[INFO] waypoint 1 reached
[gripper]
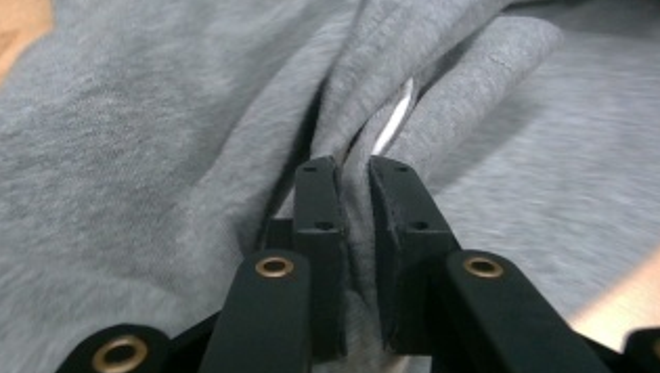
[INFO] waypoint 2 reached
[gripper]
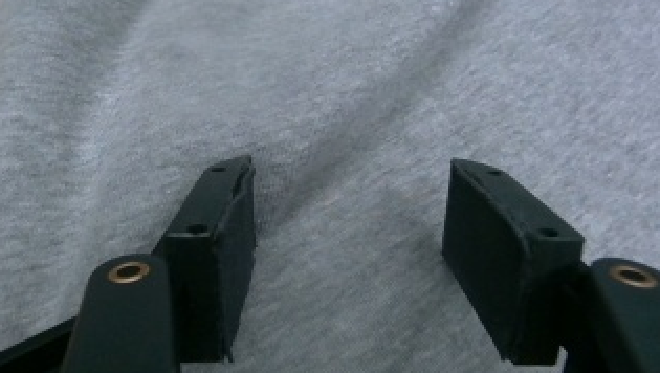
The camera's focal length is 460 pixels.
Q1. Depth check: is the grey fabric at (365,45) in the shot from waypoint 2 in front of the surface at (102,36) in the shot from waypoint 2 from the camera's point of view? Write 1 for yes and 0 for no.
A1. 0

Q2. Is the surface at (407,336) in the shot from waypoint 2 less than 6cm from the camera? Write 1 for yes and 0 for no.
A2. 0

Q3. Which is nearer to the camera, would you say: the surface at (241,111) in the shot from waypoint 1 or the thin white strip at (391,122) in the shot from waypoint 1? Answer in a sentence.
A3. The closer one is the thin white strip at (391,122) in the shot from waypoint 1.

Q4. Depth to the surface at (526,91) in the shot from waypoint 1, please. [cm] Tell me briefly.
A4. Looks like 16.4cm.

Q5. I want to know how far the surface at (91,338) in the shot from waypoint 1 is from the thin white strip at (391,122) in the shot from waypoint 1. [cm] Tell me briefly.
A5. Roughly 7.5cm in a straight line.

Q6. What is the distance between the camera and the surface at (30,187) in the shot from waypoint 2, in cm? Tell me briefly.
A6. Around 8.6cm.

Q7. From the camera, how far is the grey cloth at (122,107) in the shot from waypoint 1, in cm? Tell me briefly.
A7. Depth: 12.3cm.

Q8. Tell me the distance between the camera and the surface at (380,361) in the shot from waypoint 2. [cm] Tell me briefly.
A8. Approximately 10.0cm.

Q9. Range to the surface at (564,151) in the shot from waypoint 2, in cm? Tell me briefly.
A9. 13.5cm from the camera.

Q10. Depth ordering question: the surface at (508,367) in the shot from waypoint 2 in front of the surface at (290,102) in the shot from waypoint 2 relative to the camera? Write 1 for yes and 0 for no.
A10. 1

